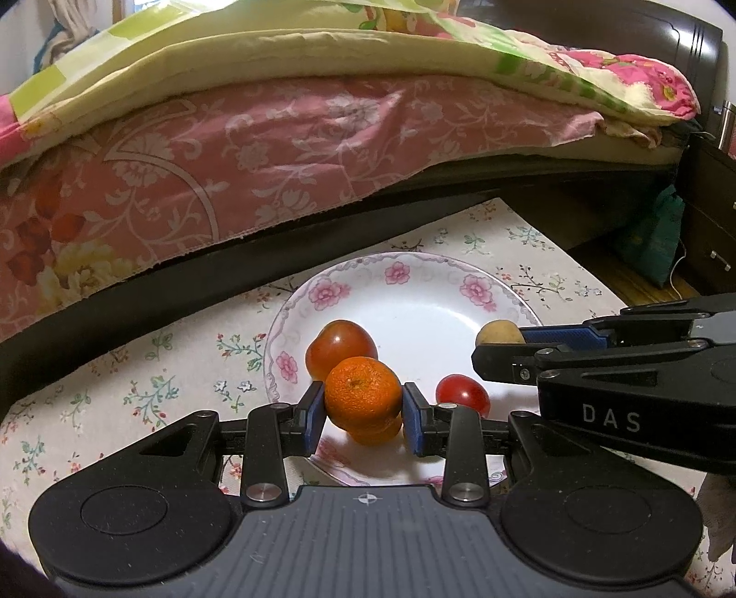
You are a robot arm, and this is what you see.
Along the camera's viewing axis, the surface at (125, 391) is 19.8 cm out.
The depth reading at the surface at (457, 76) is 26.7 cm.
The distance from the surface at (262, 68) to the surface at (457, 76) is 18.4 cm.
